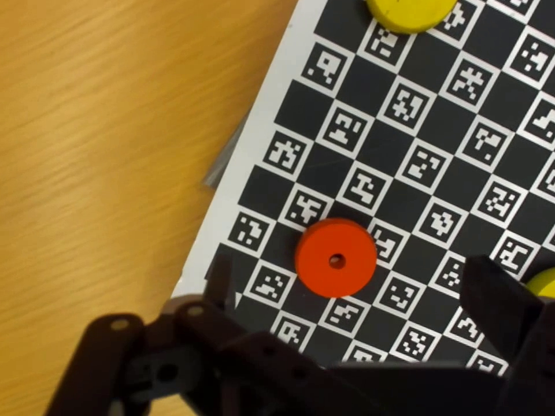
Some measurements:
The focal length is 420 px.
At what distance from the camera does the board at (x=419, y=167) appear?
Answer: 7.6 in, roughly.
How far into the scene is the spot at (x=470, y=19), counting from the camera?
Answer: About 7.0 in.
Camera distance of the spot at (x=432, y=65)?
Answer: It's 7.2 in away.
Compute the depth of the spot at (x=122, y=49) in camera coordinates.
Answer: Somewhere near 7.9 in.
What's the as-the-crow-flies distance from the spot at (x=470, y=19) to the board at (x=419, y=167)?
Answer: ~2.5 in
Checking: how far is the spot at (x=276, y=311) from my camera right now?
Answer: The camera is 8.1 in from the spot at (x=276, y=311).
